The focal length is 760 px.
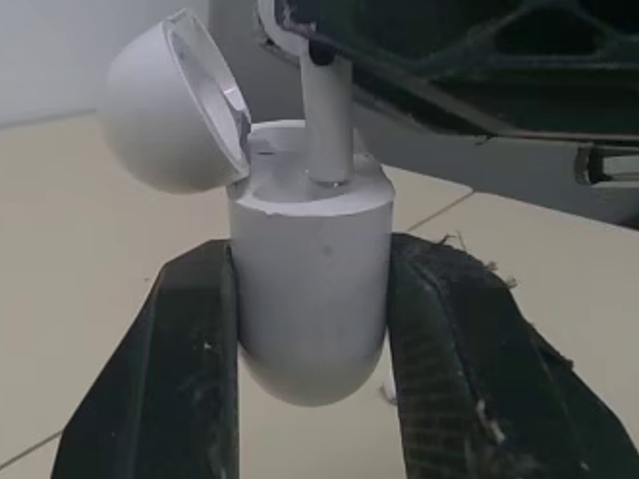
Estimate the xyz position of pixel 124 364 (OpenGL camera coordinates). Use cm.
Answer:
(-1.8, -1.2, -7.0)

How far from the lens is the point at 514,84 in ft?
0.250

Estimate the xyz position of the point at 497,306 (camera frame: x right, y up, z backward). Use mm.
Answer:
(17, -6, -76)

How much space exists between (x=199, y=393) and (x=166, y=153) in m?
0.036

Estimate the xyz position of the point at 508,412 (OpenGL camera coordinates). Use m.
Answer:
(0.016, -0.014, -0.065)

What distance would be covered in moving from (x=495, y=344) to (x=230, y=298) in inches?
1.18

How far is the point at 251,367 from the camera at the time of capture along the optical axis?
0.095 meters

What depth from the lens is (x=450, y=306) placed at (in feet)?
0.246

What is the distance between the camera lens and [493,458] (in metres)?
0.063

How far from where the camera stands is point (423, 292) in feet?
0.260

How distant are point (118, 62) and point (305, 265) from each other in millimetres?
34

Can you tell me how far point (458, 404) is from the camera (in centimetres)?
6.8

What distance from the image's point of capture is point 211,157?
0.091 metres

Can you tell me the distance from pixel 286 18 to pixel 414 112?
19 millimetres

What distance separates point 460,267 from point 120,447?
1.55 inches

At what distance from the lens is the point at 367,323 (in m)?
0.090

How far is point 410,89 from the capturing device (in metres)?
0.079
